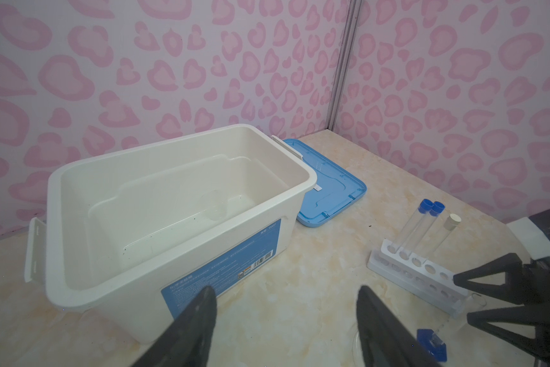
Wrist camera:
If the gripper travels 6 in the way it's pointing, do its fingertips pass the point level with the white bin at [155, 208]?
1. Yes
2. No
Answer: 2
Are the fingertips left or right of the white bin at [155, 208] from this viewpoint?
1. left
2. right
Answer: 2
Please state how far the white bin at [155, 208] has to travel left/right, up/down and forward/back, in directions relative to the camera, to get to the test tube at [427, 221].
1. right by 19 in, then down by 0 in, then back by 3 in
2. left by 19 in, then down by 0 in, then back by 3 in
Answer: 1
